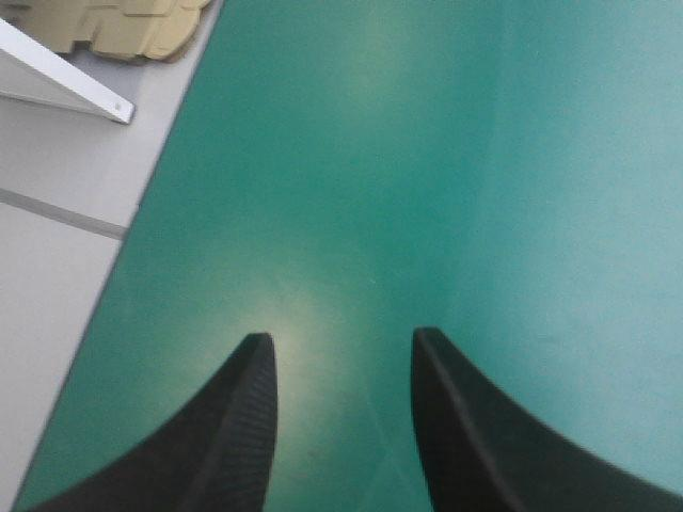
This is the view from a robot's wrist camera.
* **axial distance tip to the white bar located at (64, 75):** 197 mm.
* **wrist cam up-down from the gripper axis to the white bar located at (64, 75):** 48 mm up.
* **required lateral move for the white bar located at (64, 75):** Left.
